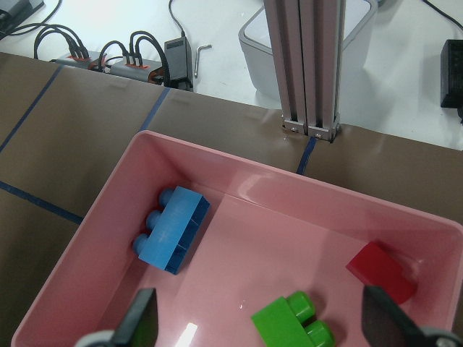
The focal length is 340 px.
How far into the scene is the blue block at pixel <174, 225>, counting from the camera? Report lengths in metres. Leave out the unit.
0.384

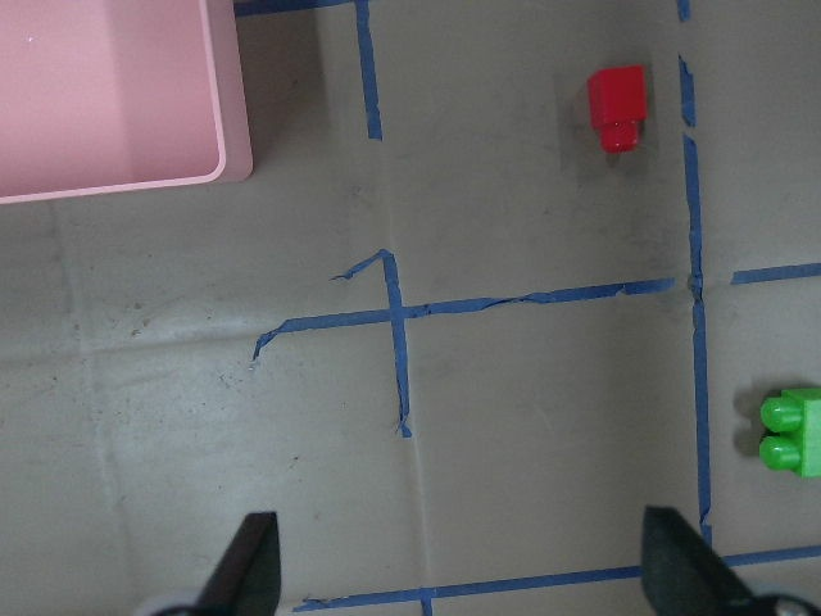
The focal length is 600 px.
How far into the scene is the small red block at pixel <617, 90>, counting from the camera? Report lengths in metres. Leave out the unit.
0.417

